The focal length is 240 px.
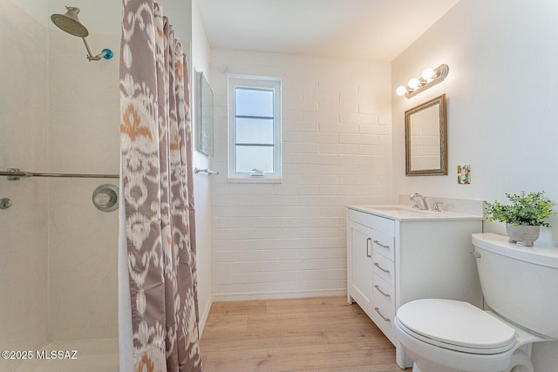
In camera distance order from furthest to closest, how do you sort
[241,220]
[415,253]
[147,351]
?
[241,220]
[415,253]
[147,351]

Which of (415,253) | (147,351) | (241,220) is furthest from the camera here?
(241,220)

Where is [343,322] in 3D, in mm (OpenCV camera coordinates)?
(500, 1055, 1831)

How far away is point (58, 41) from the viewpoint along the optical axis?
1.45 m

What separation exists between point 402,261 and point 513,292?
454 mm

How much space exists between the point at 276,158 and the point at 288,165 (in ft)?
0.47

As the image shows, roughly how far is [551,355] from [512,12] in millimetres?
1725

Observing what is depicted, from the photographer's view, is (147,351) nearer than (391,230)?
Yes

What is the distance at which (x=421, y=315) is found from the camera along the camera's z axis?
113 cm

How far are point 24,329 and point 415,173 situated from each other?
9.10ft

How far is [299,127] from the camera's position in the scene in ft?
7.26

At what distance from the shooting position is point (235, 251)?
2172mm

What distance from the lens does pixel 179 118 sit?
4.03 feet

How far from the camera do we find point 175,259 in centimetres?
117

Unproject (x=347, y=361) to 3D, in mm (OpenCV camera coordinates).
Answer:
(415, 1062, 1440)

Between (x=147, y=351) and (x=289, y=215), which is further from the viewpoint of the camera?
(x=289, y=215)

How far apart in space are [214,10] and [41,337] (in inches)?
92.9

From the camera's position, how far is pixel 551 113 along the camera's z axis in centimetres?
111

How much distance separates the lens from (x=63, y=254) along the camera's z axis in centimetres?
148

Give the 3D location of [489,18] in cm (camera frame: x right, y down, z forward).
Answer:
(124, -98, 140)

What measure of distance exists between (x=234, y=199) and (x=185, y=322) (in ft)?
3.79

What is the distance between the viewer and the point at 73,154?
150 cm

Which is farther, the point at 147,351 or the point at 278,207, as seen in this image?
the point at 278,207
